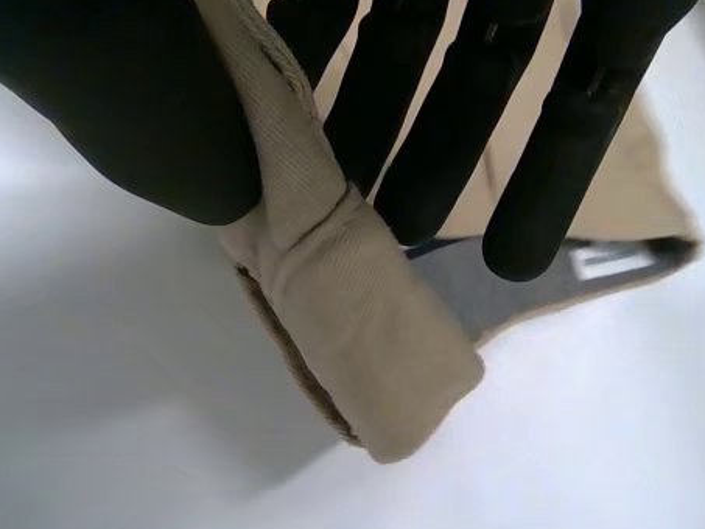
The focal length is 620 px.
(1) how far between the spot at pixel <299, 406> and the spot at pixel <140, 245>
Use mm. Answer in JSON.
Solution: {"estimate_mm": 73}
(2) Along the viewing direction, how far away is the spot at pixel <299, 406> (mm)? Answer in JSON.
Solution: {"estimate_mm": 202}
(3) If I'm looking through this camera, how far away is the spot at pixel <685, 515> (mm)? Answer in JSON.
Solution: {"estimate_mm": 300}
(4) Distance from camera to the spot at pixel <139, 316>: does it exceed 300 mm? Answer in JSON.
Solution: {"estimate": false}
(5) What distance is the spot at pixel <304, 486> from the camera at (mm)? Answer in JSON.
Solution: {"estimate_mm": 194}
